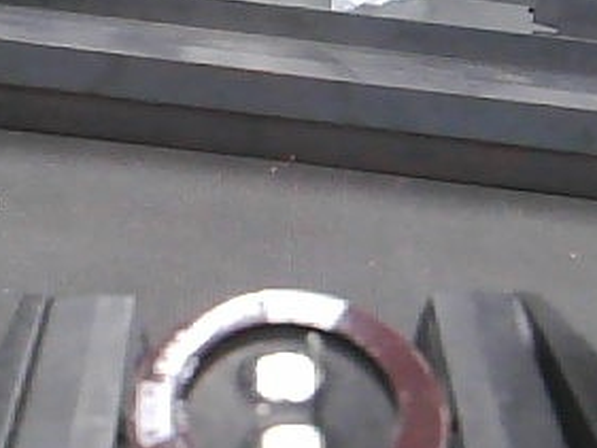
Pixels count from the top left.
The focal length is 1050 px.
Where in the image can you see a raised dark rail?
(241,88)
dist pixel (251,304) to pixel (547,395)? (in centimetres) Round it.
~3 cm
